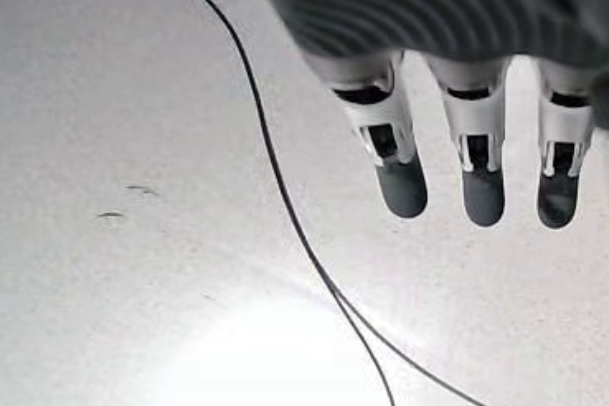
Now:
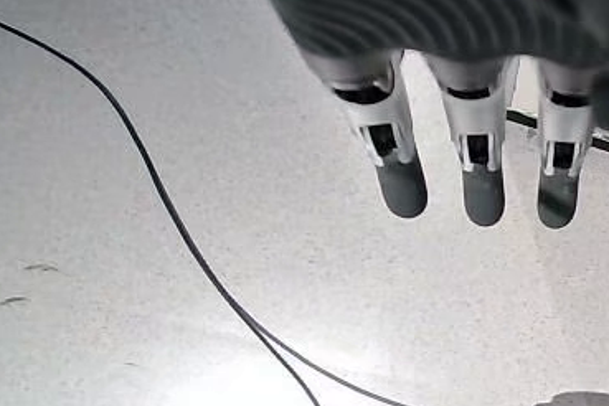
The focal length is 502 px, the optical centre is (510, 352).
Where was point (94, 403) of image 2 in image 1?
[167, 327]
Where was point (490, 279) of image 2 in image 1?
[562, 283]
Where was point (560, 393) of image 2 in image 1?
out of view
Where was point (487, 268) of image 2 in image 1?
[561, 271]
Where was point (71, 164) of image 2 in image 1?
[188, 96]
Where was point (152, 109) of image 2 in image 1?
[273, 57]
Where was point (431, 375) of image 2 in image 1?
[485, 365]
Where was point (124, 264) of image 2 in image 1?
[219, 201]
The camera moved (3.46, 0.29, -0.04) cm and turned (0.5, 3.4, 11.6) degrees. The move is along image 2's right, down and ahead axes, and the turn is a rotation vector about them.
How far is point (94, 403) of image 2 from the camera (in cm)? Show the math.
In image 1: (167, 327)
Lens distortion: too large to triangulate
Estimated depth ≈ 62.3 cm
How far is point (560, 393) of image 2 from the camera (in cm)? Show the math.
In image 1: out of view, so can't triangulate
Estimated depth ≈ 63.8 cm
